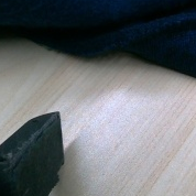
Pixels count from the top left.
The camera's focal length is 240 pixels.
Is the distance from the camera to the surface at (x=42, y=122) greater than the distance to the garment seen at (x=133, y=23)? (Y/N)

N

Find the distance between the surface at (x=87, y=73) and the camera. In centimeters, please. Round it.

~13cm

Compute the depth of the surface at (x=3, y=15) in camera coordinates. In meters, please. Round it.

~0.12m

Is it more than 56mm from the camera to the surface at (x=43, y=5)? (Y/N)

Y

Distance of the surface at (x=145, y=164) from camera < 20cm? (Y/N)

Y

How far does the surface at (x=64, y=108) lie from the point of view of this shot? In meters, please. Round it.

~0.12m

